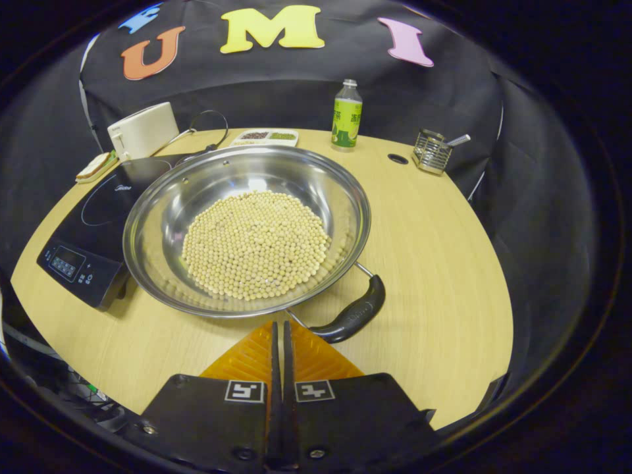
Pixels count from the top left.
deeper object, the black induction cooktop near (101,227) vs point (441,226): point (441,226)
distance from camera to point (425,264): 10 in
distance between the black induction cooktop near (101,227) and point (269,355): 12 in
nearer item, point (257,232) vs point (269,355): point (269,355)
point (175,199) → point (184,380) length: 10 in
